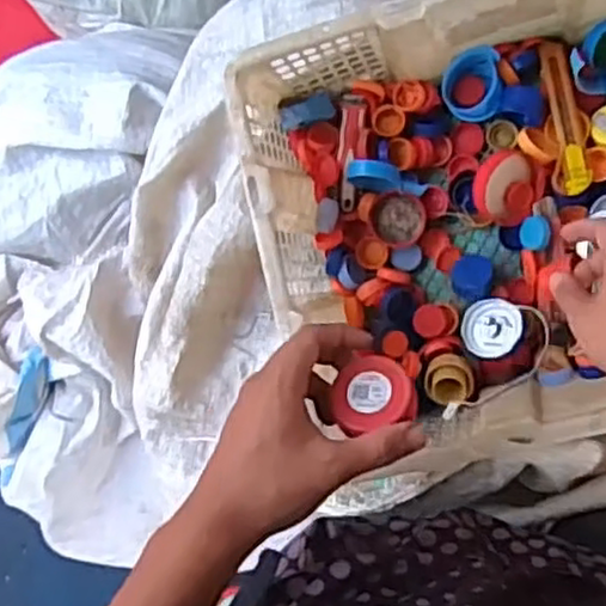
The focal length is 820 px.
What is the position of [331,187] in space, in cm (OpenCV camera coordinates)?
(2.8, -11.2, 77.0)

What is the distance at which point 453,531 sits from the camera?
57.6 centimetres

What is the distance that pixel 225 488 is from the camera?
482 millimetres

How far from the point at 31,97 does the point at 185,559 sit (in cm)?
68.6

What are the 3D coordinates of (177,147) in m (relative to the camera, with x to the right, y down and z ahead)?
(-0.123, -0.155, 0.800)

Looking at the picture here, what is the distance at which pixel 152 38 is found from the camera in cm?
100.8

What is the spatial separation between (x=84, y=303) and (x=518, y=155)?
0.480 meters

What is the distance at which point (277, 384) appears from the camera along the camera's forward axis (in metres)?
0.497

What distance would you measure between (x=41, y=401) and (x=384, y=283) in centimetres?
46.1

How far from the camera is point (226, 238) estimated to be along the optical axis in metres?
0.772

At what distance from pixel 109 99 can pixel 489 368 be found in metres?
0.545

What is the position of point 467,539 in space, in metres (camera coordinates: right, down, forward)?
(0.112, 0.156, 0.571)

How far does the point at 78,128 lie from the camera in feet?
3.154

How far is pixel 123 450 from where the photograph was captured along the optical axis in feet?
3.571

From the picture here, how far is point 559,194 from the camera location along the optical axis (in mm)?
719

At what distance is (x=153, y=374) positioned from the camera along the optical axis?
0.816 metres

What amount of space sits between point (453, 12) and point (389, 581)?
0.434m

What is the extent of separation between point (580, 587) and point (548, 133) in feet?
1.302
